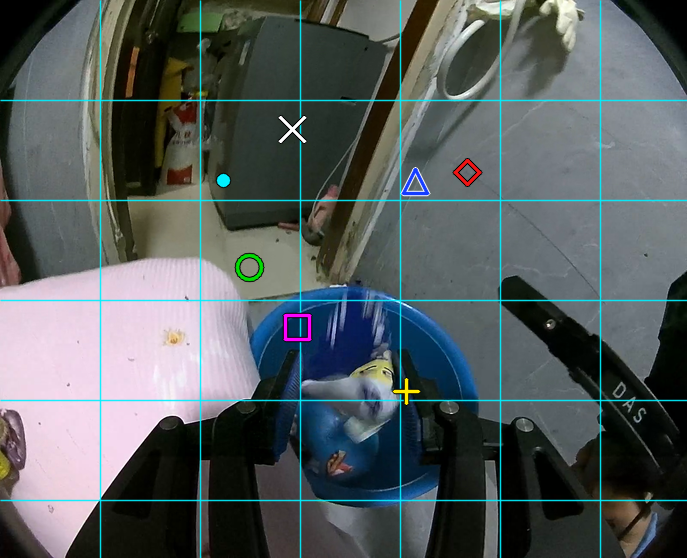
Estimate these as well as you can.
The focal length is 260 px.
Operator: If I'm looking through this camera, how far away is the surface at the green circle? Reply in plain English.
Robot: Measured from the camera, the surface at the green circle is 91.0 cm away.
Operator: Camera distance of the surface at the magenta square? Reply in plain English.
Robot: The surface at the magenta square appears at a camera distance of 32.6 cm.
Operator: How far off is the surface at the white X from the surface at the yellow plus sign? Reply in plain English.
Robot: Taking depth into account, the surface at the yellow plus sign and the surface at the white X are 94.8 cm apart.
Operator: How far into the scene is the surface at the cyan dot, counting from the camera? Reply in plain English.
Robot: The estimated depth of the surface at the cyan dot from the camera is 88.0 cm.
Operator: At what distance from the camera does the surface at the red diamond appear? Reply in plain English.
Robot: The depth at the surface at the red diamond is 57.8 cm.
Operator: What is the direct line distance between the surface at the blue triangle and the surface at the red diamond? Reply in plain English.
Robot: The distance separating the surface at the blue triangle and the surface at the red diamond is roughly 17.8 cm.
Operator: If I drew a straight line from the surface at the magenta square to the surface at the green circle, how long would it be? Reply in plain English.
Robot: The 3D distance between the surface at the magenta square and the surface at the green circle comes to 66.2 cm.
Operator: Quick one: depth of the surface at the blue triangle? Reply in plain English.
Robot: In camera coordinates, the surface at the blue triangle has a depth of 72.0 cm.
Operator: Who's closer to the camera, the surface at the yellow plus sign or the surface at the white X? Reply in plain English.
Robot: From the camera's viewpoint, the closer of the surface at the yellow plus sign and the surface at the white X is the surface at the yellow plus sign.
